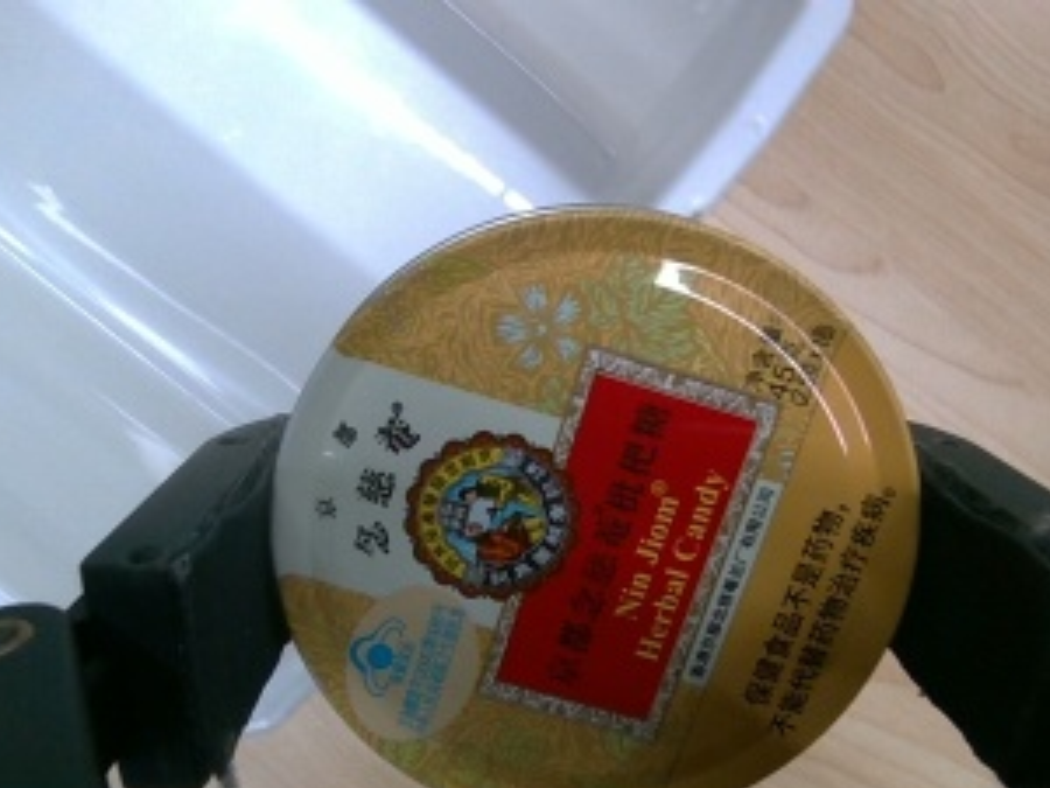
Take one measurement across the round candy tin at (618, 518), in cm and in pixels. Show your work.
Actual size: about 6.9 cm
Endpoints: (274, 518), (915, 518)
Size in pixels = 915 - 274 = 641 px
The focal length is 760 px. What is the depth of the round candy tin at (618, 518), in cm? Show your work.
Distance from the camera = focal length * actual size / size in pixels = 760 * 6.9 / 641 = 8.2 cm
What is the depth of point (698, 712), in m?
0.084
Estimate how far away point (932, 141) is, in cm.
25.0
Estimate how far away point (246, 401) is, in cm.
24.6
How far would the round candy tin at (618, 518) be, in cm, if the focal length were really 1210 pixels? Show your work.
Distance from the camera = focal length * actual size / size in pixels = 1210 * 6.9 / 641 = 13.0 cm
